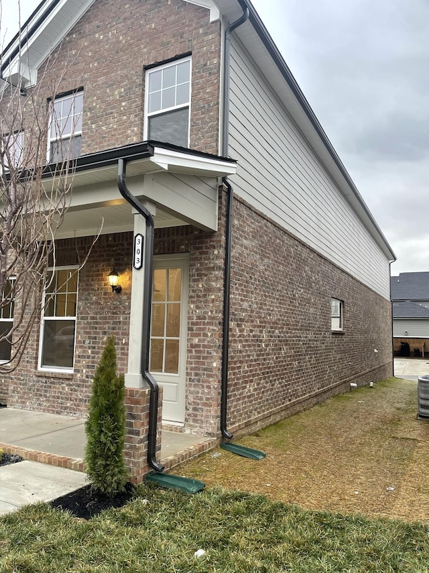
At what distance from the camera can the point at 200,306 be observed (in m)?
5.80

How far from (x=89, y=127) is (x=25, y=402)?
4919 mm

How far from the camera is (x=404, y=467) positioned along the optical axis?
5.15 m

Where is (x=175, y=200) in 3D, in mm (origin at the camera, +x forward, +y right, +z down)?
(5016, -455, -1009)

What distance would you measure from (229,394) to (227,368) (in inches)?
16.0

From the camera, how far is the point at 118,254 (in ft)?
22.2

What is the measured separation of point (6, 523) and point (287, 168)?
7.66 metres

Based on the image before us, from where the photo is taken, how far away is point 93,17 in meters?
7.64

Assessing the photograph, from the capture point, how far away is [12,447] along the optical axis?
16.8 feet

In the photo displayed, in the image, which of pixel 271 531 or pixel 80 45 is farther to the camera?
pixel 80 45

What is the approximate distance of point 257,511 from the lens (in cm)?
365

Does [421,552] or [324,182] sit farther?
[324,182]

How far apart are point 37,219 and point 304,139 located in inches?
305

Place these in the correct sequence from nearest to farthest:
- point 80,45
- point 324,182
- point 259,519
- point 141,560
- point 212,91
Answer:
point 141,560 → point 259,519 → point 212,91 → point 80,45 → point 324,182

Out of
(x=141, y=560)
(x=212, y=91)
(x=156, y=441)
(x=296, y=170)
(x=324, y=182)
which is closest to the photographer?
(x=141, y=560)

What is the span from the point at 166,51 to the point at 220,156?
260 centimetres

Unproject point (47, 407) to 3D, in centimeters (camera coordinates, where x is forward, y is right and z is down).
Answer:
(717, -281, 204)

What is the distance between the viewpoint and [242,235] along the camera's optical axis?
653cm

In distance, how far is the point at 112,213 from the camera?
225 inches

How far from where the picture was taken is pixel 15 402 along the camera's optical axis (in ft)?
24.8

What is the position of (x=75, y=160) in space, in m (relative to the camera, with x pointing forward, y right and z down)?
(4.37, -1.43, -1.29)

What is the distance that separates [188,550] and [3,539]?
4.40 ft

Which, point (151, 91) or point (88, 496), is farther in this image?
point (151, 91)
